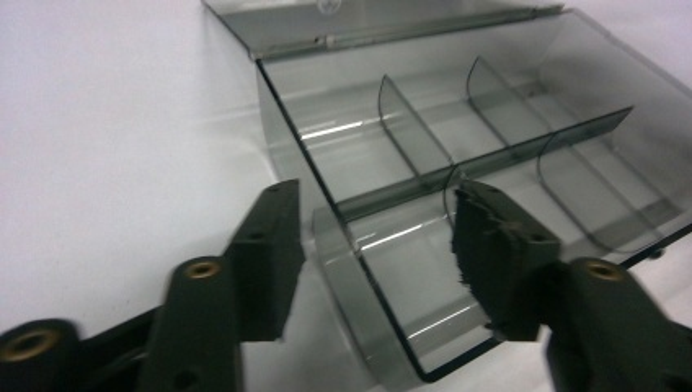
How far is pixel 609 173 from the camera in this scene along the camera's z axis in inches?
7.39

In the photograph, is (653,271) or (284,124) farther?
(653,271)

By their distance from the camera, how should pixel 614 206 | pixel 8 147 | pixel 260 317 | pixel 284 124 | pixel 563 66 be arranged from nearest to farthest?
pixel 260 317 → pixel 284 124 → pixel 8 147 → pixel 614 206 → pixel 563 66

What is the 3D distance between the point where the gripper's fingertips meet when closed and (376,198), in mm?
24

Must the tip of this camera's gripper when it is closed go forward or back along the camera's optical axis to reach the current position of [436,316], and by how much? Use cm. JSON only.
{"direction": "forward", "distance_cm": 1.9}

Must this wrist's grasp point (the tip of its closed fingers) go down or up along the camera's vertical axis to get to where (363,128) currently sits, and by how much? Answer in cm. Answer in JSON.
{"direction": "up", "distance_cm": 4.2}

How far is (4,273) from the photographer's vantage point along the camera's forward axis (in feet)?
0.398

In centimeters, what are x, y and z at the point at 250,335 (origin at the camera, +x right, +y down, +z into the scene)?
(-2.0, 2.8, 7.2)

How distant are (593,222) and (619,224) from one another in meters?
0.014

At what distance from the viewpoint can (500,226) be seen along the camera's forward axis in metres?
0.076

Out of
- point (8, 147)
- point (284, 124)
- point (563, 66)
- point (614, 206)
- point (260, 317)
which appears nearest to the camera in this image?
point (260, 317)

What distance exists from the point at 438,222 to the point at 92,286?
13.5 cm

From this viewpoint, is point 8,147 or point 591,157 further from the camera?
point 591,157

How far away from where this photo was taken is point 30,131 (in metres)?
0.156

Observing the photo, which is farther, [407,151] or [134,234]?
[407,151]

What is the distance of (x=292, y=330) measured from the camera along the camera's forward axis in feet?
0.404

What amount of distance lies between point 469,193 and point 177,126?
0.461 ft

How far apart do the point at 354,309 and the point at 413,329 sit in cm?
2.9

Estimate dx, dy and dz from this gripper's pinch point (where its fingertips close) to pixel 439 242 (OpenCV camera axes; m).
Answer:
(0.030, 0.012, 0.037)

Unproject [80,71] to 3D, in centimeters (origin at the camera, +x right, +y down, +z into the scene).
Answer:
(-13.7, -6.5, 18.1)

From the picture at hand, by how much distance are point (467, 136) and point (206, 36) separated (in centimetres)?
16.3

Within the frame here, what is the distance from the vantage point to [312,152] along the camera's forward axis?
16.9cm

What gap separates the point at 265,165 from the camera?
16.2 centimetres

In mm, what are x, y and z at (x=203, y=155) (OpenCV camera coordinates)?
(-65, -18, 161)

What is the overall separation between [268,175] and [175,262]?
5.2 cm

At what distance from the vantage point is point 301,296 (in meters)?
0.130

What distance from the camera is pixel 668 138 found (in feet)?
0.576
